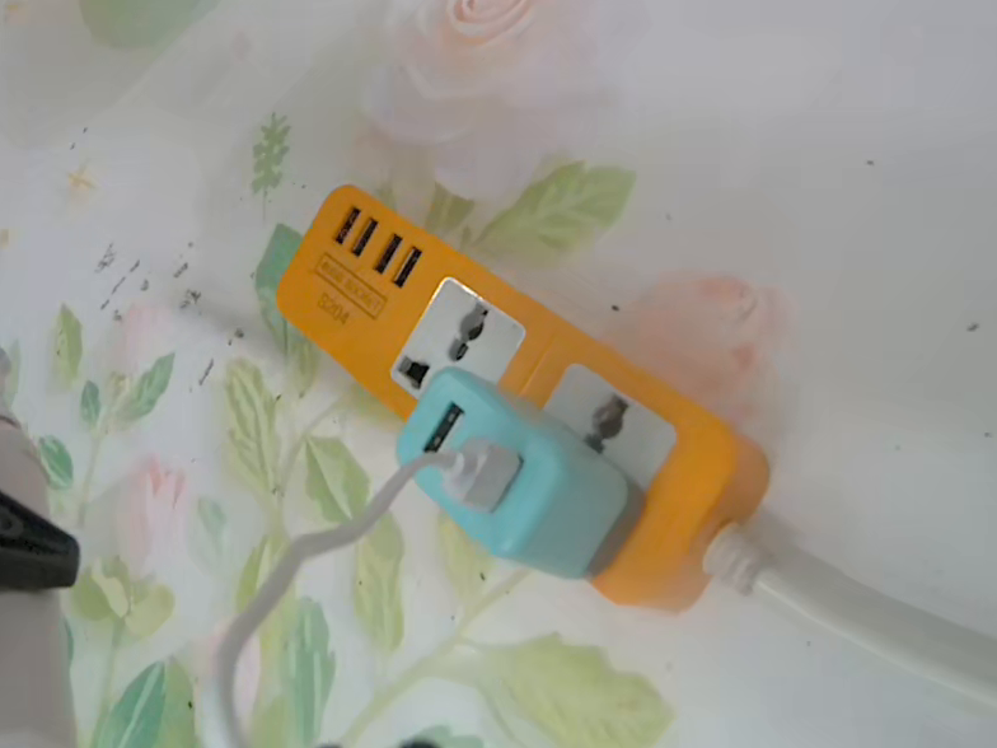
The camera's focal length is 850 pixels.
<question>When painting this scene from back to front, would the teal adapter be painted before the orange power strip?</question>
<answer>No.</answer>
<question>In a nearest-first ordering of the orange power strip and the teal adapter by distance from the camera, would placing the teal adapter first be correct or wrong?</question>
<answer>Correct.</answer>
<question>Reading the picture upward from its lower edge, which comes last, the teal adapter or the orange power strip?</question>
<answer>The orange power strip.</answer>
